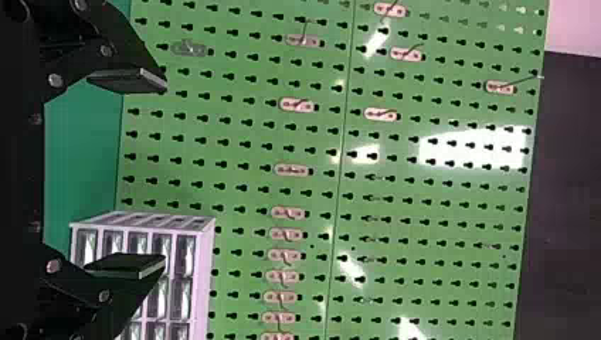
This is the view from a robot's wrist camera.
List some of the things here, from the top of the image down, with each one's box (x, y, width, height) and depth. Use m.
green pegboard: [118, 0, 429, 340]; 0.720 m
gray pegboard hook: [170, 38, 37, 19]; 0.664 m
white plastic drawer cabinet: [71, 211, 144, 129]; 0.539 m

